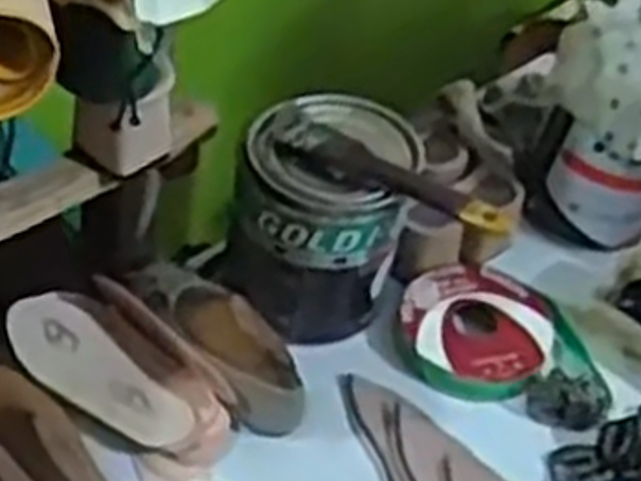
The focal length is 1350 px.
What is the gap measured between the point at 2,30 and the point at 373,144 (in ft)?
1.235

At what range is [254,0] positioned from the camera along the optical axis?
1.532m

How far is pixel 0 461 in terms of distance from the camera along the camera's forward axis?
73.0 centimetres

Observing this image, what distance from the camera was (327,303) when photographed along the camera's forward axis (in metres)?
0.893

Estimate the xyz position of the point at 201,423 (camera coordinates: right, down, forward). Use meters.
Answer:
(-0.072, 0.110, 0.807)

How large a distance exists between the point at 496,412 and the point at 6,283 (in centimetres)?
40.8

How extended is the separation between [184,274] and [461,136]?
228 millimetres

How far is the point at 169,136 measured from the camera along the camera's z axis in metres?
0.842

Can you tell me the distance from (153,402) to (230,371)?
5.0 cm

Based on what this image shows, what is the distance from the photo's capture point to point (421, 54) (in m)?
1.738

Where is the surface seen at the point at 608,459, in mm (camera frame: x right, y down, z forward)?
(174, 134, 846)

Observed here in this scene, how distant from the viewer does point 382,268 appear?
34.76 inches

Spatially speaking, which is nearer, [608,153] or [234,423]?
[234,423]

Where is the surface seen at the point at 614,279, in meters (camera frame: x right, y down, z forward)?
(0.195, 0.027, 0.939)

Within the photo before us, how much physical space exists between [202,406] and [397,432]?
12.3 cm

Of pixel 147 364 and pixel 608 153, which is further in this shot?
pixel 608 153

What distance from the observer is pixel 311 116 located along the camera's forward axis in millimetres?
844

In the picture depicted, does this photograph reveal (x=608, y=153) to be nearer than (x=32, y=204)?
No

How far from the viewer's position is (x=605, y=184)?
0.950 m

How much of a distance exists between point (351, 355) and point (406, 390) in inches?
1.63

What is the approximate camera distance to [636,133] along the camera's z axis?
880 mm
